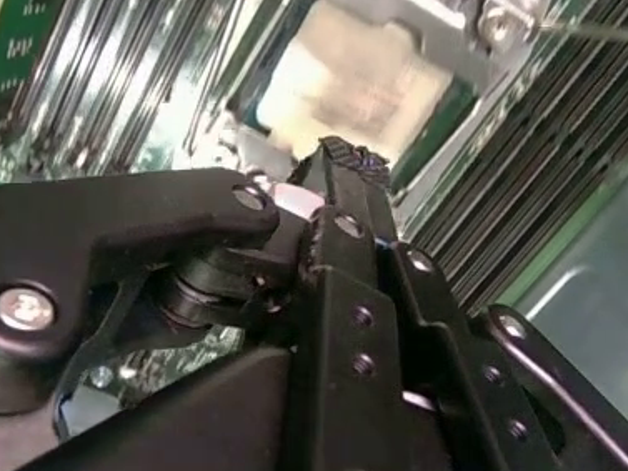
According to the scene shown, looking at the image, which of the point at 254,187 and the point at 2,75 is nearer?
the point at 254,187

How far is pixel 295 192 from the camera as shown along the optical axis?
137mm

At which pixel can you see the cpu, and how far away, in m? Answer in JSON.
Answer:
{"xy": [348, 74], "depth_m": 0.174}

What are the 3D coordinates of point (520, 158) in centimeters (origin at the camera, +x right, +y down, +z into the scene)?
(6.1, -2.3, 19.8)

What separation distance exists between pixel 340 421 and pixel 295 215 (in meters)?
0.062

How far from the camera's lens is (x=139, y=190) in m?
0.097

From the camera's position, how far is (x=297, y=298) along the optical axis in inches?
3.96

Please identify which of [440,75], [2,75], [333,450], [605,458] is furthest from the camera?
[440,75]

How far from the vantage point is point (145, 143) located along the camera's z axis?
0.618ft

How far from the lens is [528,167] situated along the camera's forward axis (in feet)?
0.654

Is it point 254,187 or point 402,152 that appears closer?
point 254,187

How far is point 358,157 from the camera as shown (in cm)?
15.6

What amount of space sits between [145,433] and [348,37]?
0.128 m

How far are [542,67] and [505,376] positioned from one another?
115 millimetres

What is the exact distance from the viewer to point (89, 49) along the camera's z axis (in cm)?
17.2

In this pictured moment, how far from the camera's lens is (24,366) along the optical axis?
6.4cm

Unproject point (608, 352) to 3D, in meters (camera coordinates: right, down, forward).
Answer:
(0.083, 0.033, 0.188)

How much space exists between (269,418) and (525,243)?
0.157m
